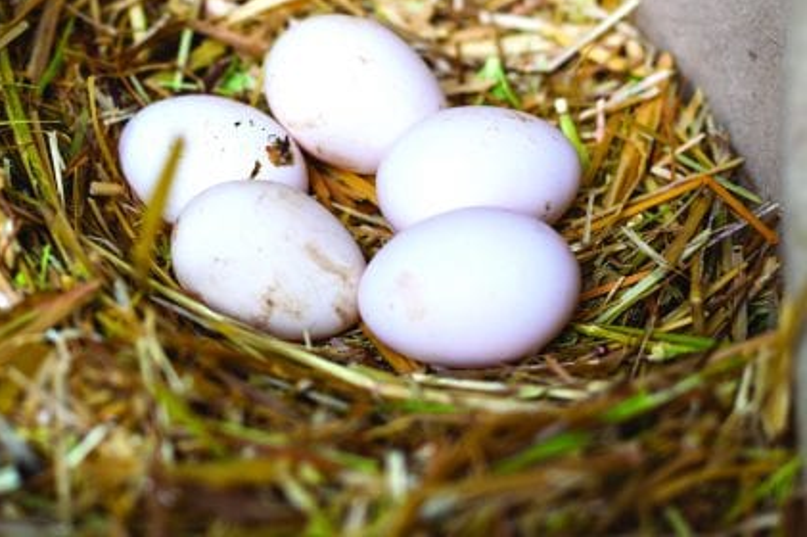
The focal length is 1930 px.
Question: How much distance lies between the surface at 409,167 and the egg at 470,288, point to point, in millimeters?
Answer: 51 mm.

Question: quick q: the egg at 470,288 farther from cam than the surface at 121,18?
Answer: No.

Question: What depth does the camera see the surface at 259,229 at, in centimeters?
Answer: 51.5 cm.

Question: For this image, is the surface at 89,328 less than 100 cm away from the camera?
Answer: Yes.

